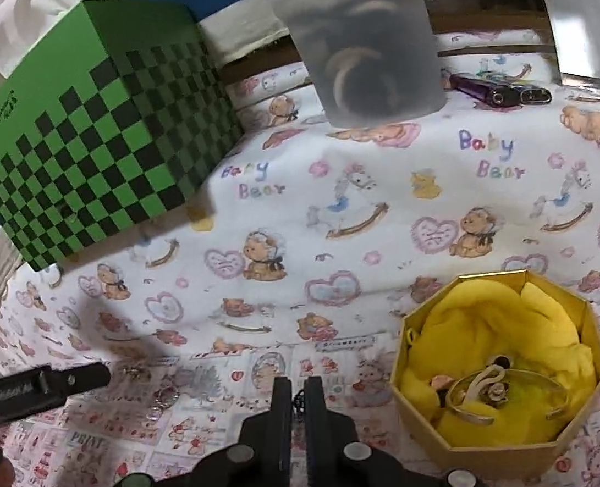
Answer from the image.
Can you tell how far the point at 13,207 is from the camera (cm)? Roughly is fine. 18 cm, roughly.
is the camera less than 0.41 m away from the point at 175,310 yes
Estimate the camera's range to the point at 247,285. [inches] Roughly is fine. 9 in.
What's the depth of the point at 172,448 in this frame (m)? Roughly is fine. 0.20 m from the camera.
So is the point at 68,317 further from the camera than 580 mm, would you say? no
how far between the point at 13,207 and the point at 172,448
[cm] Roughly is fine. They're about 22 cm apart.
